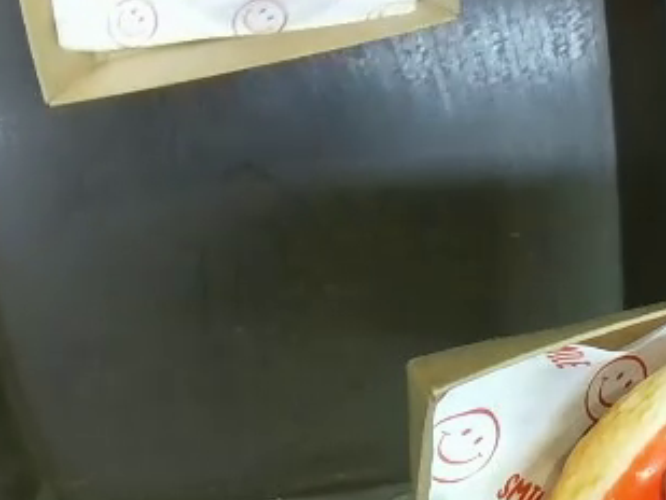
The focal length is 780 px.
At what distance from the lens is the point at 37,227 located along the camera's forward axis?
0.939 ft

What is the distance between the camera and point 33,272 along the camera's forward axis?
0.955 ft

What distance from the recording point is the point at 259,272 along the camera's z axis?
290 mm

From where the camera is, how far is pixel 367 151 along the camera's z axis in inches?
10.91

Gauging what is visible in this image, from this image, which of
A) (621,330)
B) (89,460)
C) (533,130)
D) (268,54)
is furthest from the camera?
(89,460)

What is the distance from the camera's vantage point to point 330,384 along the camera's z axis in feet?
0.990

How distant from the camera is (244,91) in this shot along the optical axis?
0.891 ft

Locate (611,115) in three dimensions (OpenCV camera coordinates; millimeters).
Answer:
(100, -51, 270)

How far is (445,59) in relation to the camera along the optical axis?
26.7cm

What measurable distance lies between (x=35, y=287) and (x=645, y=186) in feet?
0.772

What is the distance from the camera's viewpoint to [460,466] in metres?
0.154

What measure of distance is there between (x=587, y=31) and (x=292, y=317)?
15.2cm

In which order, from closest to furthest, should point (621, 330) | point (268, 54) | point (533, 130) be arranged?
point (621, 330)
point (268, 54)
point (533, 130)

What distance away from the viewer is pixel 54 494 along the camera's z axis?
319 millimetres

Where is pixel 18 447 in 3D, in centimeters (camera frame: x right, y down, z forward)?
(-13.7, 8.1, 31.1)

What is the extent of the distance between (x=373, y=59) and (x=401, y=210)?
0.056 meters

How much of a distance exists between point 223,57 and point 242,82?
1.00 inches

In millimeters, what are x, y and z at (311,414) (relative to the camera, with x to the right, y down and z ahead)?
(-9, 65, 305)

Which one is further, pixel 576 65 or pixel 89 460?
pixel 89 460

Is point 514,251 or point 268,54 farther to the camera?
point 514,251

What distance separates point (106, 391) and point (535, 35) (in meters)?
0.214

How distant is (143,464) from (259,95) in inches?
6.22

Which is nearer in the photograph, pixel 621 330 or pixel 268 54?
pixel 621 330
